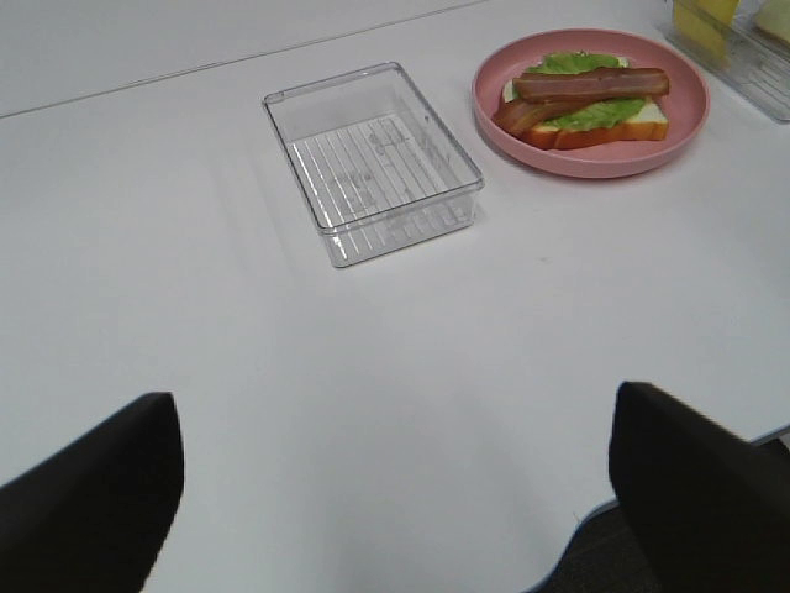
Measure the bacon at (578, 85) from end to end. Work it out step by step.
Real size: about 13.6 cm
Edges: (516, 89), (668, 81)
Size in pixels = sqrt((668 - 516)^2 + (89 - 81)^2) = 152 px
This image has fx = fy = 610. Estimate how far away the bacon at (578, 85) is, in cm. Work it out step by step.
Distance = focal length * real size / size in pixels = 610 * 13.6 / 152 = 54.6 cm
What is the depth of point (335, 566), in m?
0.336
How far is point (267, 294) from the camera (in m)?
0.465
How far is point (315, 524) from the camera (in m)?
0.351
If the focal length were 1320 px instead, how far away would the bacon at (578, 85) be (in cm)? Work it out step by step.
Distance = focal length * real size / size in pixels = 1320 * 13.6 / 152 = 118.1 cm
